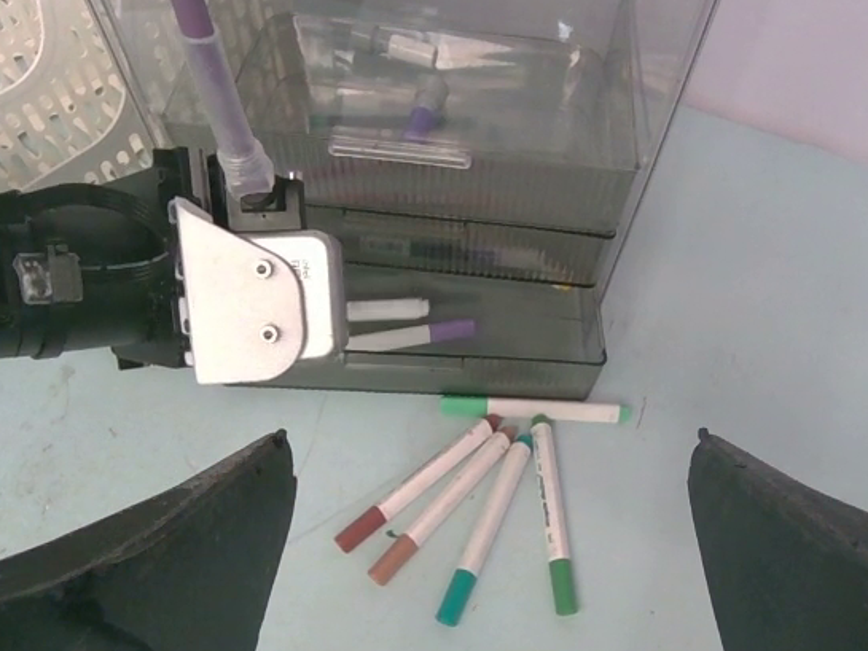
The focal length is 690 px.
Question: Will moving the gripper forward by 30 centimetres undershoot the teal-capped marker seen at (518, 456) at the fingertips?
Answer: nope

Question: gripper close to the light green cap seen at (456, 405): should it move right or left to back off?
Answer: right

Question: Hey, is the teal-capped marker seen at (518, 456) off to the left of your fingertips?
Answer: nope

